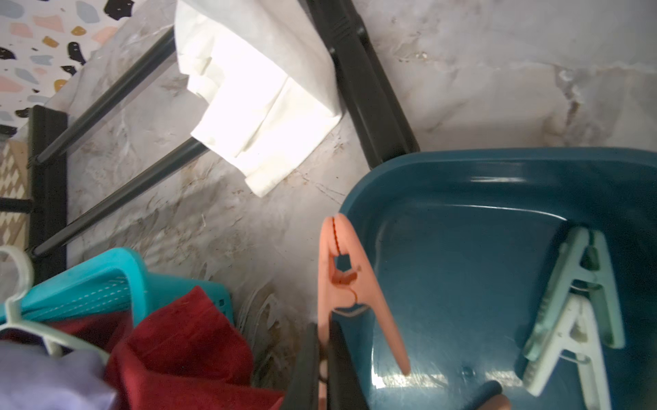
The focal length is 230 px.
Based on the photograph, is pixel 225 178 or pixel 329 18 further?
pixel 225 178

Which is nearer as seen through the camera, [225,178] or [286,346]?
[286,346]

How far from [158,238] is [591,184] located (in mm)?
399

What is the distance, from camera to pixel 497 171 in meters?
0.120

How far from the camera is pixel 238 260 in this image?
245 millimetres

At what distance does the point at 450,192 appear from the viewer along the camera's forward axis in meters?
0.162

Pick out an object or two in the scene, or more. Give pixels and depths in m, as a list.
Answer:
- mint-green peg (582, 269): 0.127 m
- dark teal plastic tub (462, 166): 0.120 m
- white peg (559, 340): 0.127 m

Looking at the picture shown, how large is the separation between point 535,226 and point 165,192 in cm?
38.4

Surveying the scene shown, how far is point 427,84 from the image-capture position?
190 millimetres

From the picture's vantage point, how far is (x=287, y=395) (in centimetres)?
6.2

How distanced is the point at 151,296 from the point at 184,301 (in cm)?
1.9

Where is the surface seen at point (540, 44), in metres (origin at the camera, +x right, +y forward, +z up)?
(0.154, 0.162, 0.105)

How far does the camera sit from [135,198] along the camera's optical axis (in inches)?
13.17

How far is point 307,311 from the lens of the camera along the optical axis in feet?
0.678

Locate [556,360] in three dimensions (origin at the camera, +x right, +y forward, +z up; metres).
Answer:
(0.129, 0.127, -0.081)

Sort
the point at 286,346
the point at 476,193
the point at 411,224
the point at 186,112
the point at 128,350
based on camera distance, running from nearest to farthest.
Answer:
the point at 128,350 < the point at 476,193 < the point at 411,224 < the point at 286,346 < the point at 186,112

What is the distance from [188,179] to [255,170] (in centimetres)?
12.0

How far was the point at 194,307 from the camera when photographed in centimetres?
15.2
